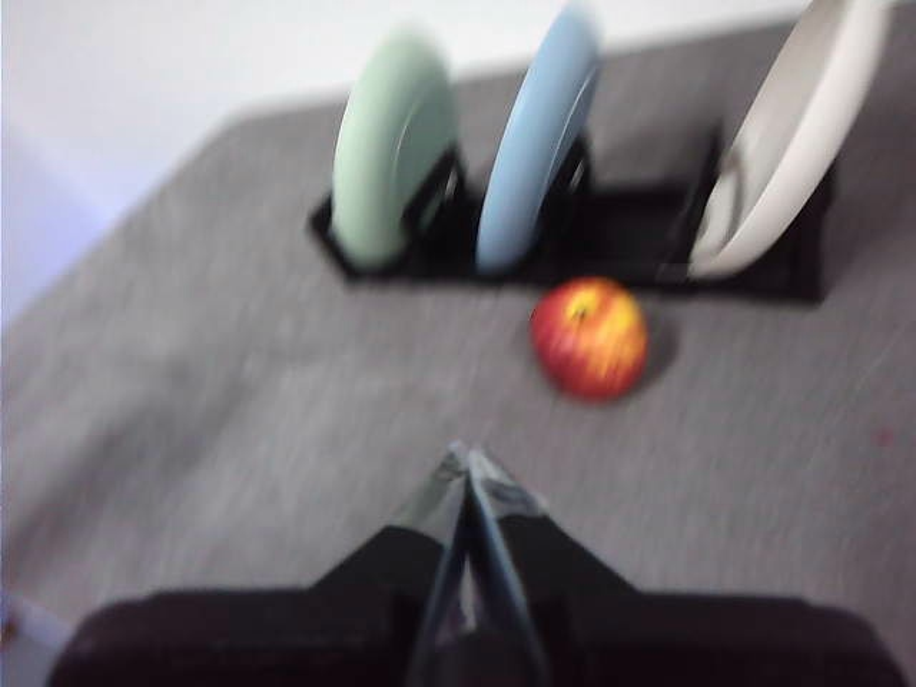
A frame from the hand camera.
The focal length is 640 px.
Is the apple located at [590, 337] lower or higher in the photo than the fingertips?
Higher.
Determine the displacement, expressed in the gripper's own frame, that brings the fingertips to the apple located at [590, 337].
Right by 0.071 meters, down by 0.062 meters and forward by 0.237 meters.
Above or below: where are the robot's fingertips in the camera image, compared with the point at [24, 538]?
Above.
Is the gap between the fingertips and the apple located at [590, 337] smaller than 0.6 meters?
Yes.
